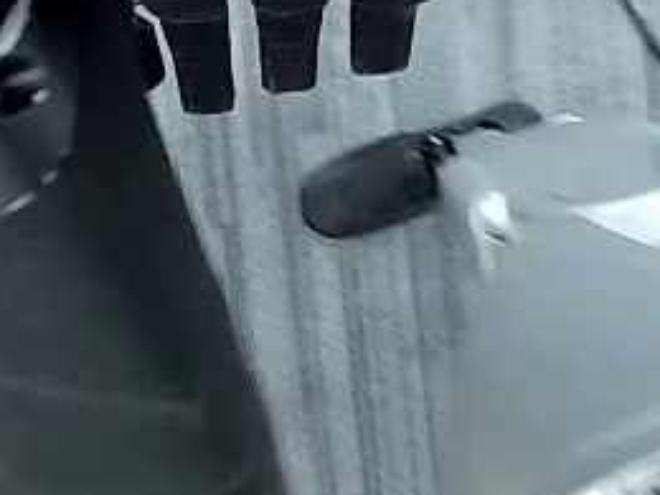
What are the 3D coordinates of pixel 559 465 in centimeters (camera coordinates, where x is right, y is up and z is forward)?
(5.0, -4.8, 19.0)

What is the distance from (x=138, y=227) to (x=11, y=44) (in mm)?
20

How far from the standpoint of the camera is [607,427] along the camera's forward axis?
0.19 m

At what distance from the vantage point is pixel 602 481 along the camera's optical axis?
180 millimetres

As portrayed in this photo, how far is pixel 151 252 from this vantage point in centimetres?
6.8

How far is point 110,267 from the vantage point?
6.3 cm

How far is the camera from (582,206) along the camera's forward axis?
1.245ft

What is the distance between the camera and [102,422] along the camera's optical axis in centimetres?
7.0

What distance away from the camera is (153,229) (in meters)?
0.07

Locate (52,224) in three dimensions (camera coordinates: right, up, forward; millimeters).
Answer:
(-22, 2, 58)

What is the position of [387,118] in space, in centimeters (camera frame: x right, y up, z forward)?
(4.3, 10.1, 59.4)

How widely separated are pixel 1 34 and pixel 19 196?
0.01 m

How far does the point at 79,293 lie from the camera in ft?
0.21

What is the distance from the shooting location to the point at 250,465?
83mm
